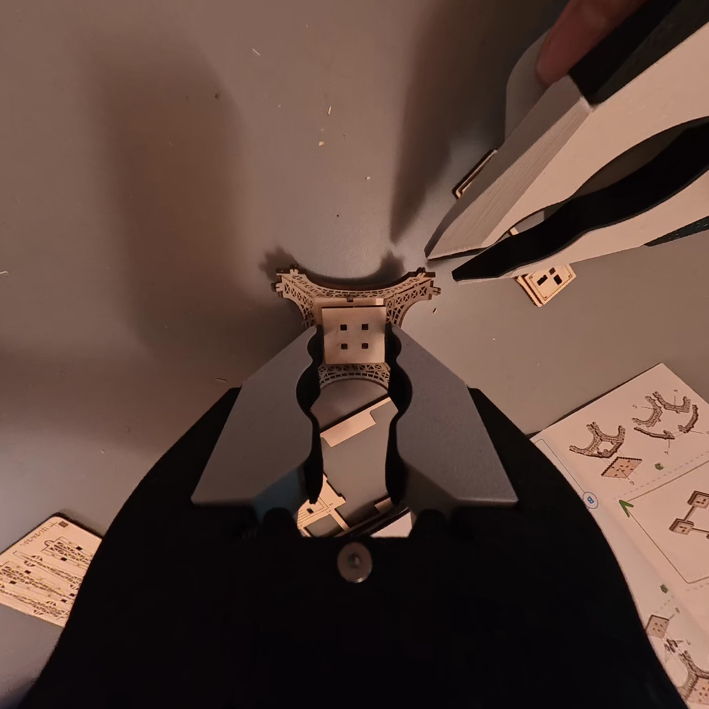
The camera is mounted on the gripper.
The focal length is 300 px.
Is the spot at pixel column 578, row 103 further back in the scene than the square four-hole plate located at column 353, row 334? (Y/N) N
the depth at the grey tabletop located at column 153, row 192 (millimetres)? Around 129 mm
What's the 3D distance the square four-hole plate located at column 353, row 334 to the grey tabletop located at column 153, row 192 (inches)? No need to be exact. Around 4 in
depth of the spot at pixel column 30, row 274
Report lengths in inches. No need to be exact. Around 5 in
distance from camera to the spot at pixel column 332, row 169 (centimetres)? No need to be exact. Around 13 cm
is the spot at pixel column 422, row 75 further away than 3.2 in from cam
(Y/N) Y
